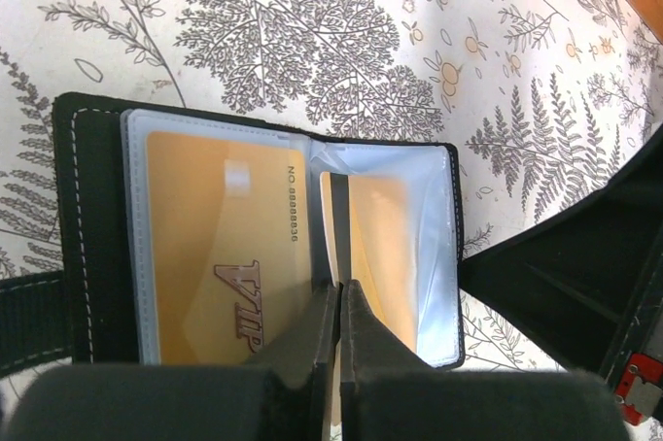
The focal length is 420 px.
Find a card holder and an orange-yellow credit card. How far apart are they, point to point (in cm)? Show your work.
Card holder: pixel (105, 125), depth ≈ 11.6 cm
Orange-yellow credit card: pixel (225, 185), depth ≈ 12.3 cm
Offset in the image plane ≈ 3.5 cm
Depth offset = 12.3 − 11.6 = 0.7 cm
Straight-line distance = √(offset in the image plane² + depth offset²) = √(3.5² + 0.7²) = 3.6 cm
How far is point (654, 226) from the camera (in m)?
0.128
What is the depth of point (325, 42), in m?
0.169
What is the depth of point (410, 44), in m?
0.192
